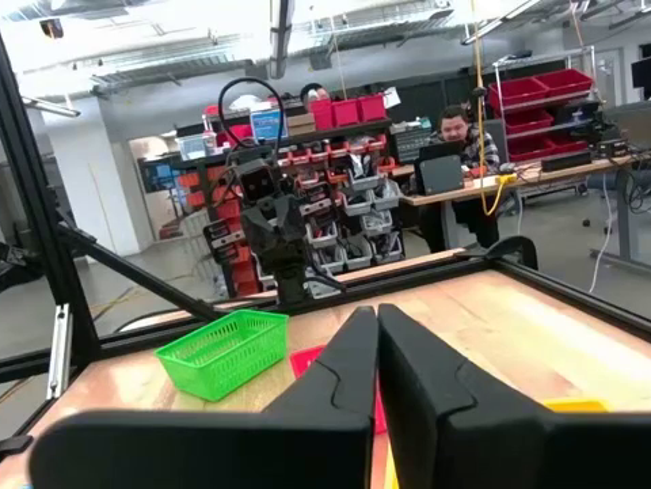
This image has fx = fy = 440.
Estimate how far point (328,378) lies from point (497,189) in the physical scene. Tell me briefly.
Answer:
The straight-line distance between point (497,189) and point (328,378) is 89.5 inches.
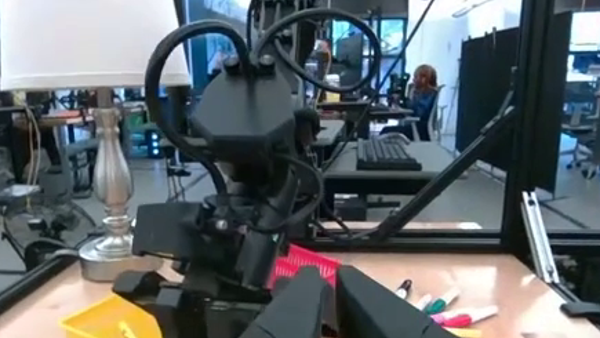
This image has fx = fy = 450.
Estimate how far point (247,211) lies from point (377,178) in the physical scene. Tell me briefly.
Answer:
The straight-line distance between point (377,178) and point (247,211) is 34.2 inches.
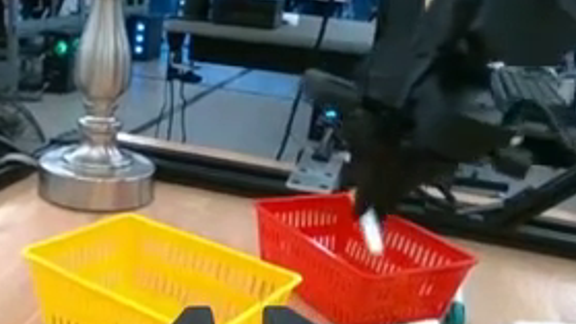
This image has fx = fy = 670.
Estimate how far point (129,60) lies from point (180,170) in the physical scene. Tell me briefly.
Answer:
The straight-line distance between point (180,170) and point (129,60) is 6.4 inches.
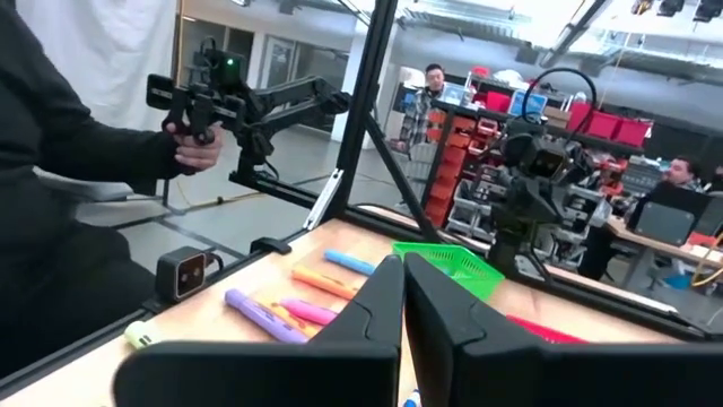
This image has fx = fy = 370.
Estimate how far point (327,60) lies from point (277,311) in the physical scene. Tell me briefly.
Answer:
The straight-line distance between point (277,311) and point (327,60) is 169.7 inches.
